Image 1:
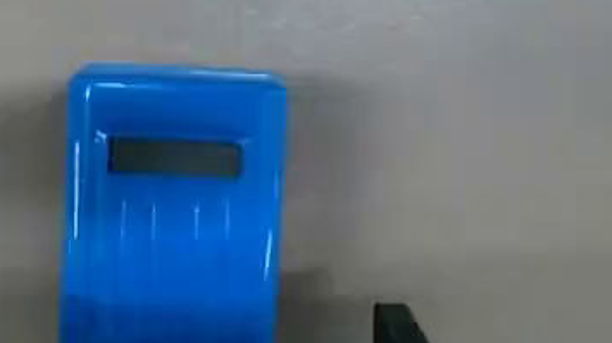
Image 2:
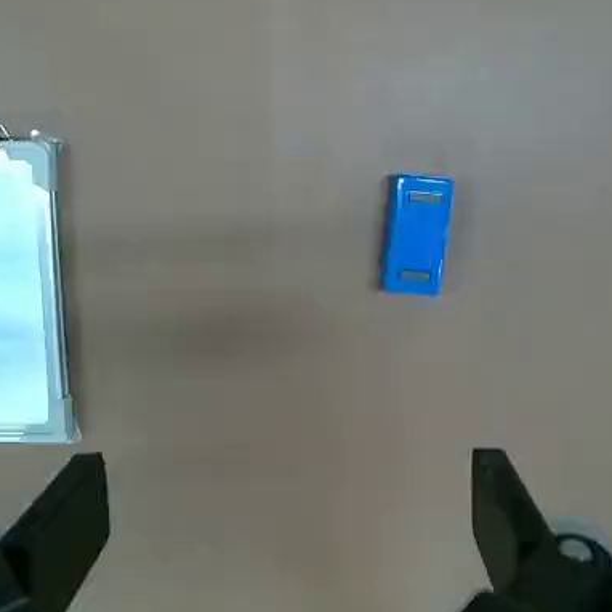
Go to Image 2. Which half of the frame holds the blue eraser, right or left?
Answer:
right
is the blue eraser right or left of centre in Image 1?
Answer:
left
